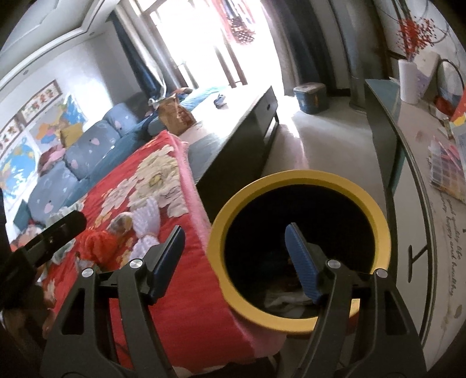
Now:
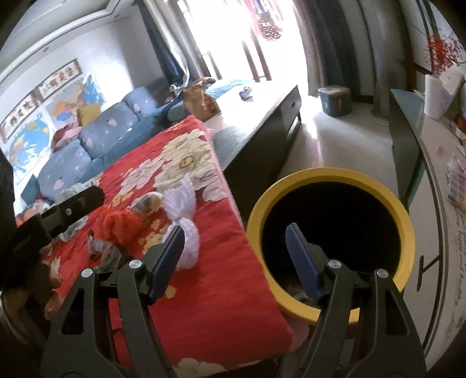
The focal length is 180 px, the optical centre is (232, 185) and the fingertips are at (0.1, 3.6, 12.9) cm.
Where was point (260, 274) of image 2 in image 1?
[213, 284]
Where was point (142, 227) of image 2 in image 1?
[119, 246]
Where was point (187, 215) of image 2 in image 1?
[151, 232]
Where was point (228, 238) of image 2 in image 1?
[186, 252]
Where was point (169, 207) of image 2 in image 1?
[137, 226]
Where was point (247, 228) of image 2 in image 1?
[209, 239]
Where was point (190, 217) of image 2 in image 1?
[154, 235]
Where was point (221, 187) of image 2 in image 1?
[183, 202]
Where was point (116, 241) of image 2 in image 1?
[97, 260]
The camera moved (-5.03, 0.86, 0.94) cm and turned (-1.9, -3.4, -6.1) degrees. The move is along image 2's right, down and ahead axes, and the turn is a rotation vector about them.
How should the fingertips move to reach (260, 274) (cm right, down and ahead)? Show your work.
Match in image 1: (213, 284)
Lens distortion: too large to triangulate
Estimated depth ≈ 16.9 cm
Right of the camera ≈ 2.9 cm
Down from the camera ≈ 9.3 cm
Offset = (right, down, depth) − fingertips = (2.9, 9.3, 16.9) − (0.1, 3.6, 12.9) = (2.8, 5.7, 4.0) cm
Is that point where the fingertips would close? no
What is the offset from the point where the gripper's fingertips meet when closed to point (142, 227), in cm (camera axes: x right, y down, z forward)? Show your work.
Match in image 1: (119, 246)
Lens distortion: too large to triangulate
Estimated depth ≈ 26.6 cm
Right of the camera ≈ -14.9 cm
Down from the camera ≈ 7.1 cm
Offset = (right, down, depth) − fingertips = (-14.9, 7.1, 26.6) − (0.1, 3.6, 12.9) = (-15.0, 3.5, 13.7) cm
Is that point where the fingertips would close? no
